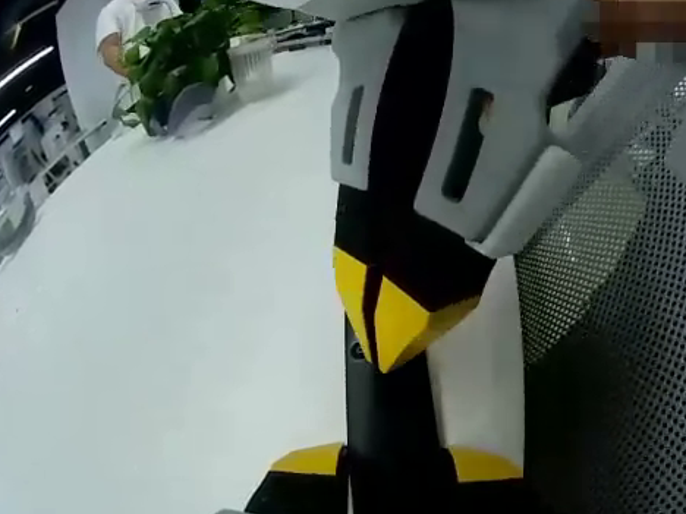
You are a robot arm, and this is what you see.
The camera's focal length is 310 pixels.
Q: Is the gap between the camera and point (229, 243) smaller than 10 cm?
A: no
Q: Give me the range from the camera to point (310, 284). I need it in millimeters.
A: 177 mm
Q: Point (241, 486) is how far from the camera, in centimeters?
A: 10.8 cm
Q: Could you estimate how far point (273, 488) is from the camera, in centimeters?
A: 6.8 cm
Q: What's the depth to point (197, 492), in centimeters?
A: 10.7 cm
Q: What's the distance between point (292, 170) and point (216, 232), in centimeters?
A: 8.5 cm
